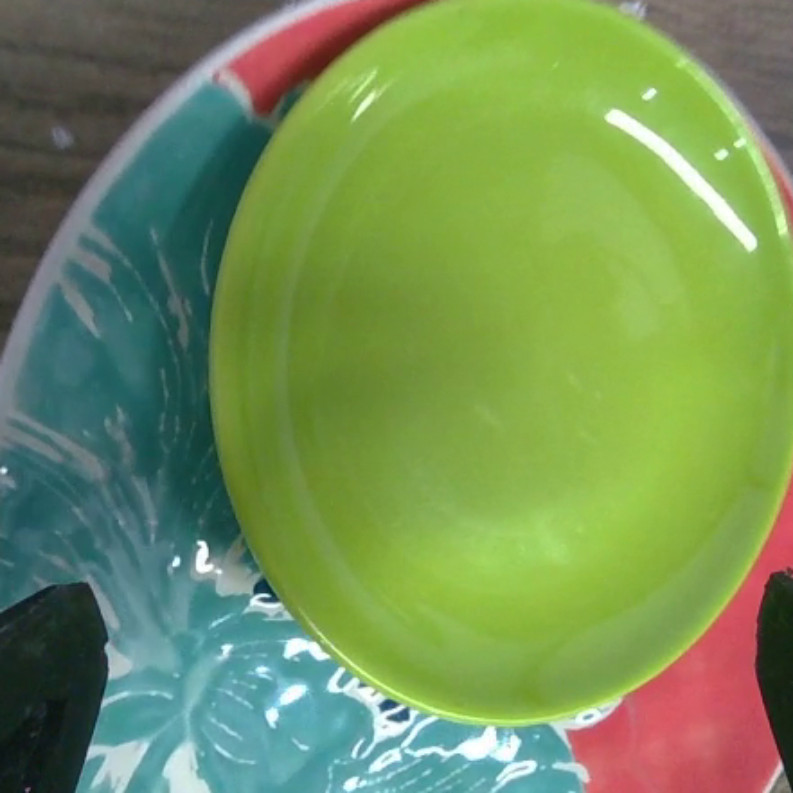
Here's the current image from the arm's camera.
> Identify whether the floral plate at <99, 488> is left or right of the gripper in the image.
Left
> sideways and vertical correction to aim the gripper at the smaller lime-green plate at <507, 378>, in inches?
Right: 0.7 inches, up: 0.1 inches
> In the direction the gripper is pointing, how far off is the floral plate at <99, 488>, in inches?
~0.9 inches
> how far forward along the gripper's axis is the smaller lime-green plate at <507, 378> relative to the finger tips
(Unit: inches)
~2.8 inches
